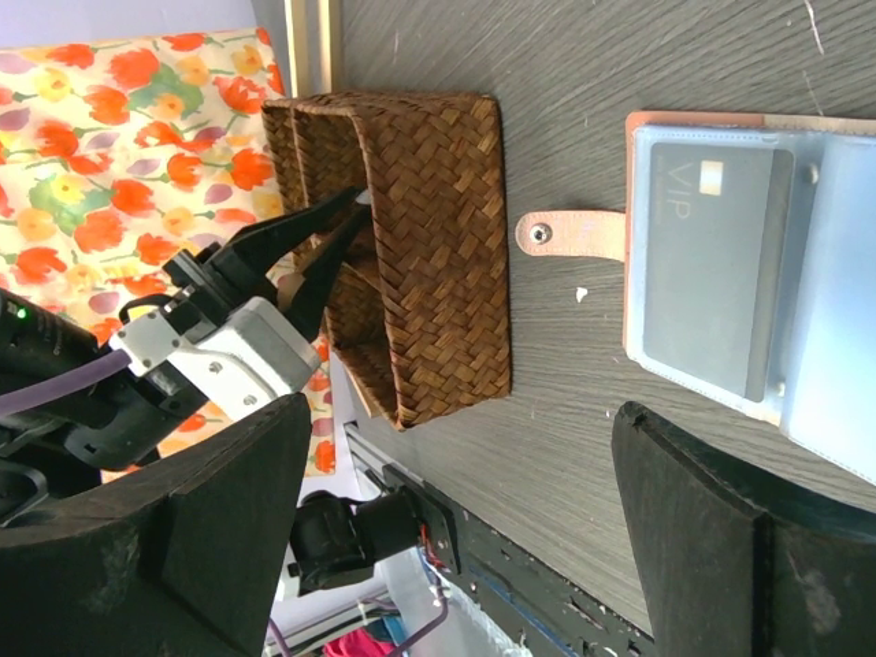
**how far from the basket @ (407,144) are the gripper tips right now**
19.0 cm

